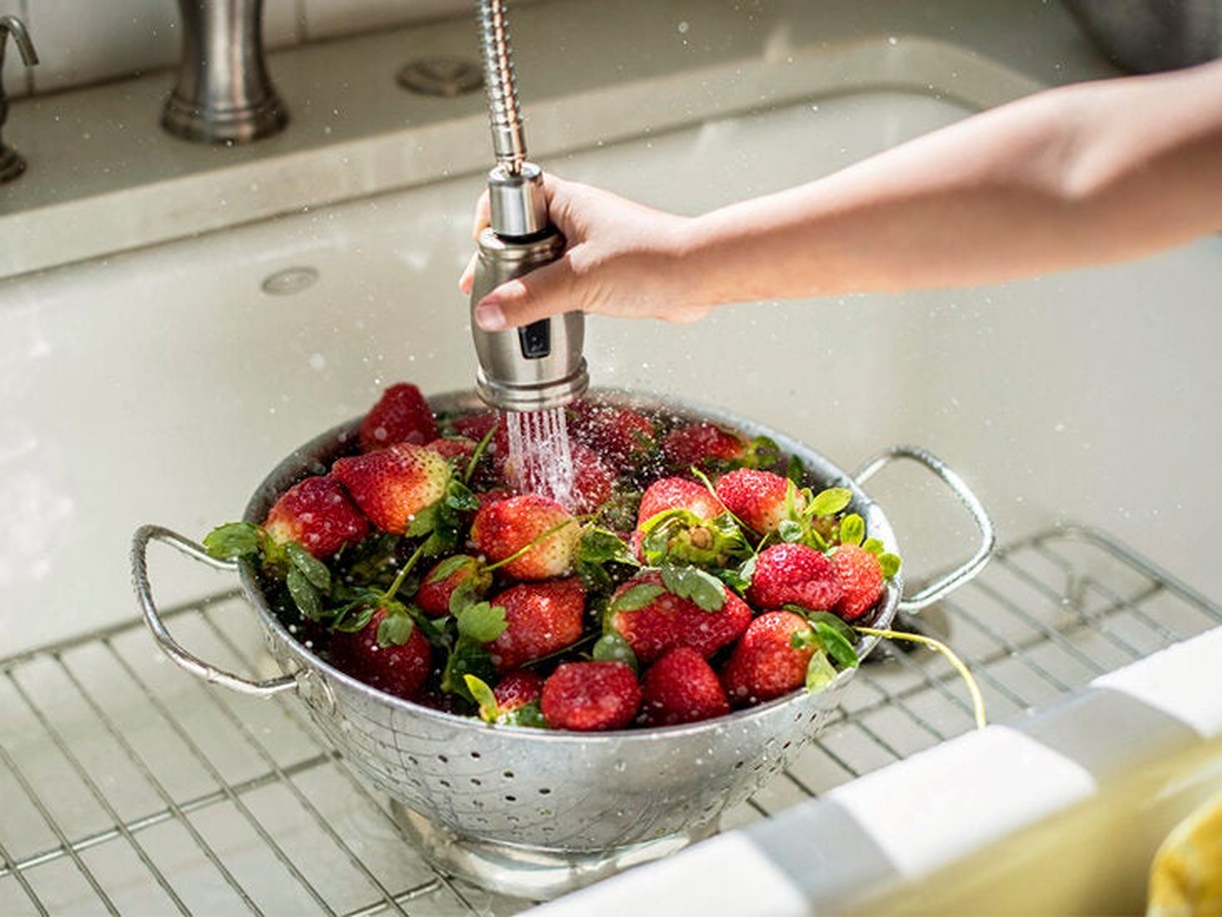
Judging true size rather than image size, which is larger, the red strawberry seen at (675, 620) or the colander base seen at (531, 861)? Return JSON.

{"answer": "colander base"}

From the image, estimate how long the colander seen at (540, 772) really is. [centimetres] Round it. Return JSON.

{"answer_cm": 29}

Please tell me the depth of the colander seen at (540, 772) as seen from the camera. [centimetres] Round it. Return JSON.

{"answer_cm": 87}

